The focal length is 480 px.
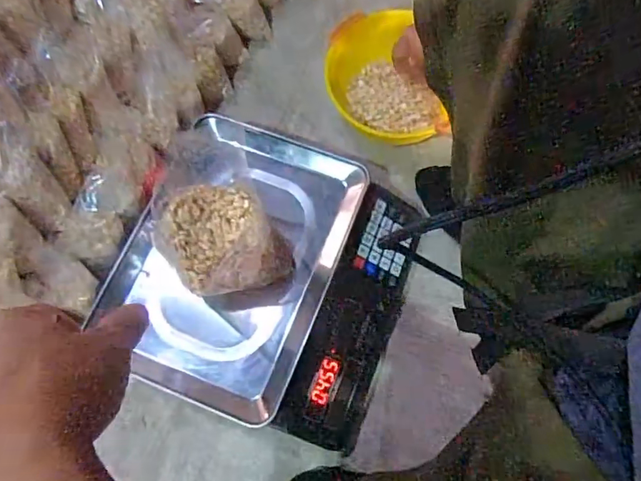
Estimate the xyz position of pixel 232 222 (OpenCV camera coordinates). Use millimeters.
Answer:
(-96, -19, 523)

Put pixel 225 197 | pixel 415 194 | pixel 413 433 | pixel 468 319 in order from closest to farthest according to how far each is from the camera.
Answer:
pixel 468 319, pixel 225 197, pixel 413 433, pixel 415 194

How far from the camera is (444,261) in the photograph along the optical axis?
26.82 inches

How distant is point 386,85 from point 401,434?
0.50 meters

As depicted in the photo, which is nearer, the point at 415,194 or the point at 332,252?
the point at 332,252

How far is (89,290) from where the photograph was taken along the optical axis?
594mm

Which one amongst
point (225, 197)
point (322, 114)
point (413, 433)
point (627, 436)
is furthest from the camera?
point (322, 114)

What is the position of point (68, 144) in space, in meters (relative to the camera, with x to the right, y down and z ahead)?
(-0.316, -0.120, 0.606)

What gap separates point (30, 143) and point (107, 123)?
0.10 meters

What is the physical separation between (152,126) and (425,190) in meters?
0.40

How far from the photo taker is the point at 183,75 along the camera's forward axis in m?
0.71

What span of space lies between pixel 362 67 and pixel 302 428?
21.13 inches

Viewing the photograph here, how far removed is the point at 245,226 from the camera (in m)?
0.52

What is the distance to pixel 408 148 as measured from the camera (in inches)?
28.20

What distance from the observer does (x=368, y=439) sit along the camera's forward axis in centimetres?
59.1

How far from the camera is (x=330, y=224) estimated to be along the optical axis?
58.7 centimetres

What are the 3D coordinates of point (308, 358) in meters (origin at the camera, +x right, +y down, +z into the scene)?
(-0.014, 0.137, 0.560)

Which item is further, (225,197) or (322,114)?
(322,114)

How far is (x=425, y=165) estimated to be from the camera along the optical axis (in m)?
0.72

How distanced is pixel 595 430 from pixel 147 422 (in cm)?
49.3

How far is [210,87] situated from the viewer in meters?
0.74

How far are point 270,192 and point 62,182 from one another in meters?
0.26

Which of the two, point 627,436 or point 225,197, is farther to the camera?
point 225,197
